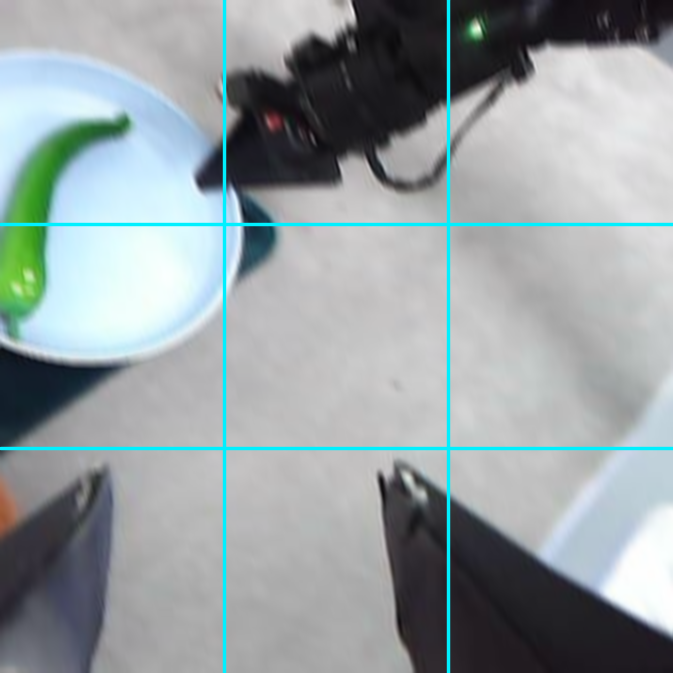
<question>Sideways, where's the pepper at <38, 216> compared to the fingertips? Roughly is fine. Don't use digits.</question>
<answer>Left thirteen centimetres.</answer>
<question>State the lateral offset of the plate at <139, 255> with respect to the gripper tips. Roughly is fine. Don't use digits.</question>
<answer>Left seven centimetres.</answer>
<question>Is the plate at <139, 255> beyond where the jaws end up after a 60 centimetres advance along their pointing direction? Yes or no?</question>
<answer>No.</answer>
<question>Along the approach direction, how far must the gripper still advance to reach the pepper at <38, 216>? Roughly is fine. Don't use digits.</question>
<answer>Forty-one centimetres.</answer>
